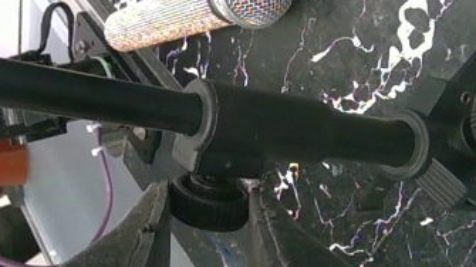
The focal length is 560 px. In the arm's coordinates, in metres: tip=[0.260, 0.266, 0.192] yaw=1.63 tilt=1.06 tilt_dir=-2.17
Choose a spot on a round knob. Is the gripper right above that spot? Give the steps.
Round knob: at (209, 205)
Going straight down, the gripper lands at: (210, 195)
Error right in the picture ≈ 0.005 m
Error up in the picture ≈ 0.001 m
Picture right, in the arm's axes = (cos(yaw), sin(yaw)) = (cos(1.63), sin(1.63)) = (-0.059, 0.998)
Picture up, in the arm's axes = (-sin(yaw), cos(yaw)) = (-0.998, -0.059)
Move = error right × picture right + error up × picture up = 0.005 × (-0.059, 0.998) + 0.001 × (-0.998, -0.059) = (-0.001, 0.005) m
Goal = tip + move = (0.260, 0.266) + (-0.001, 0.005) = (0.259, 0.271) m
Length of the move = √((-0.001)² + 0.005²) = 0.005 m
Lined up (within 0.02 m)? 0.005 < 0.02, so yes
